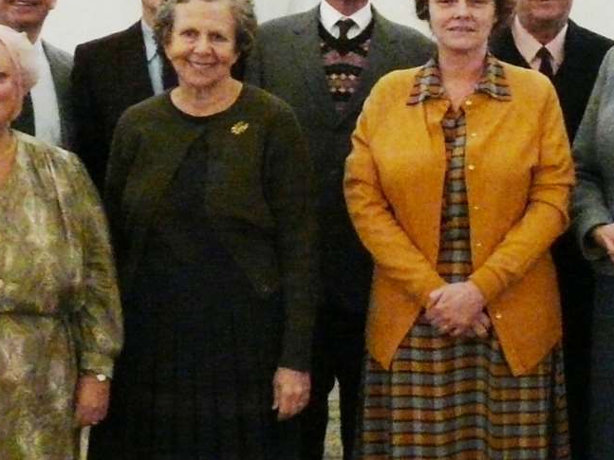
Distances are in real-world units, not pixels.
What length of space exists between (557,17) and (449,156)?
2.77 ft

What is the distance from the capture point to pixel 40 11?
15.8 ft

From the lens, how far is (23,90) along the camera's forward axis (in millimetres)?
3954

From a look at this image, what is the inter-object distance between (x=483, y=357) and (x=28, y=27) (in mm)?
1620

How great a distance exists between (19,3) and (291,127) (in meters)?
1.12

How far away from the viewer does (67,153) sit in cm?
401

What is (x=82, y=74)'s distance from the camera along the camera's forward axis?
4.73 metres

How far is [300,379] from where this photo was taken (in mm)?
3964

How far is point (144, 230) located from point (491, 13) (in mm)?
924

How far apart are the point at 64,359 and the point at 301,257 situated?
56 centimetres

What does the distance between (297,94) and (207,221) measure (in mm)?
700

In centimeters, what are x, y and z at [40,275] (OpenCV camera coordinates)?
(-56, 10, 381)

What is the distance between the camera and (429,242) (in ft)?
13.1

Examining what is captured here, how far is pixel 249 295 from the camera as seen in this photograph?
3946 millimetres

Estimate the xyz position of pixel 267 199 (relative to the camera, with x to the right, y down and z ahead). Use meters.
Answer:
(-0.09, -0.07, 3.97)

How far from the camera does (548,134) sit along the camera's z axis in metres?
4.05

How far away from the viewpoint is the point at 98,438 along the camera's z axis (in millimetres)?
4124

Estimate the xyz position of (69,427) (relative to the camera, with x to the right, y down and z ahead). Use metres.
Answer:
(-0.52, 0.43, 3.92)
